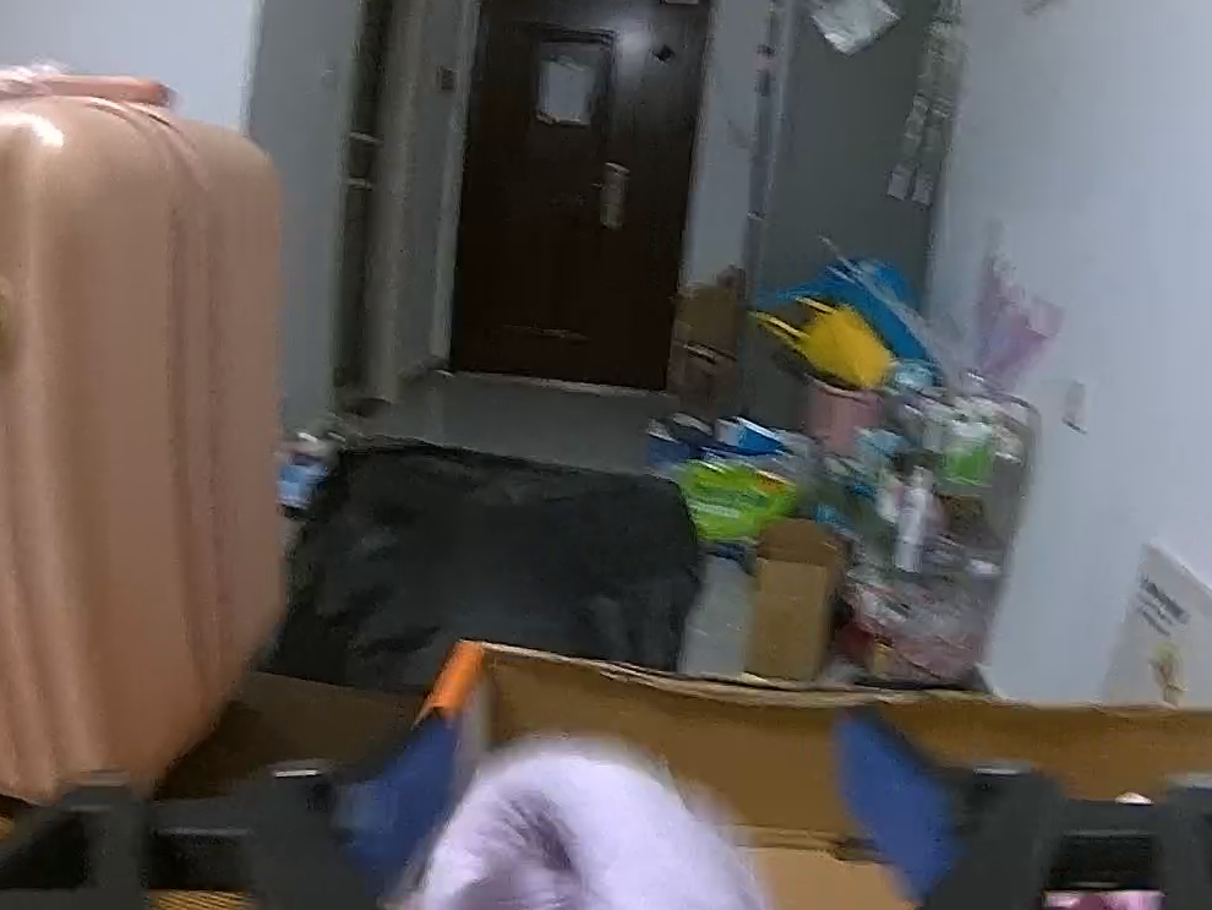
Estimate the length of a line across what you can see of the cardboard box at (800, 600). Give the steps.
True size ≈ 16.8 cm
Endpoints: (754, 596), (832, 603)
Size in the image = √((832 − 754)² + (603 − 596)²) = 78 px
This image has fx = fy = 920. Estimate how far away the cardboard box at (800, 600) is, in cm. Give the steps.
Distance = focal length × true size ÷ size in the image = 920 × 16.8 ÷ 78 = 198.2 cm
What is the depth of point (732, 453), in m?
2.689
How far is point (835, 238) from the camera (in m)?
2.659
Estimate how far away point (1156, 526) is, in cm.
123.6
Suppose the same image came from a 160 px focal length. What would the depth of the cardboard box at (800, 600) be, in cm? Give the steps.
Distance = focal length × true size ÷ size in the image = 160 × 16.8 ÷ 78 = 34.5 cm
